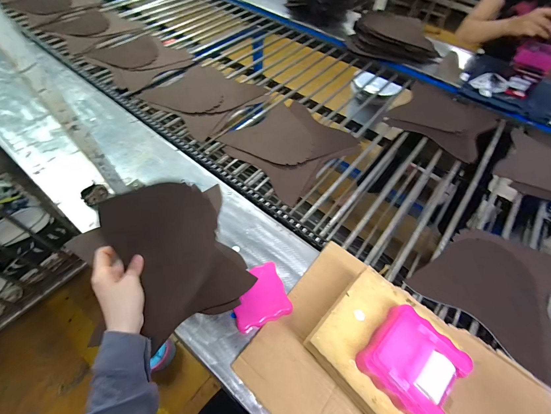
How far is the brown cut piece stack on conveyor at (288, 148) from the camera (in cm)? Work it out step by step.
Edge pixels: (280, 200), (353, 136)
Actual size ≈ 29.2 cm
Apparent size = √((353 - 280)² + (200 - 136)²) = 97 px
Focal length ≈ 260 px
Distance = focal length × actual size / apparent size = 260 × 29.2 / 97 = 78.3 cm
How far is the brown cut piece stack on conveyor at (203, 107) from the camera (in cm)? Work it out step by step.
Edge pixels: (139, 97), (266, 91)
Actual size ≈ 44.1 cm
Apparent size = √((266 - 139)² + (97 - 91)²) = 127 px
Distance = focal length × actual size / apparent size = 260 × 44.1 / 127 = 90.3 cm
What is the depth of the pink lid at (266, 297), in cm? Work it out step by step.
Edge pixels: (233, 312), (285, 290)
Actual size ≈ 10.9 cm
Apparent size = √((285 - 233)² + (312 - 290)²) = 56 px
Distance = focal length × actual size / apparent size = 260 × 10.9 / 56 = 50.6 cm
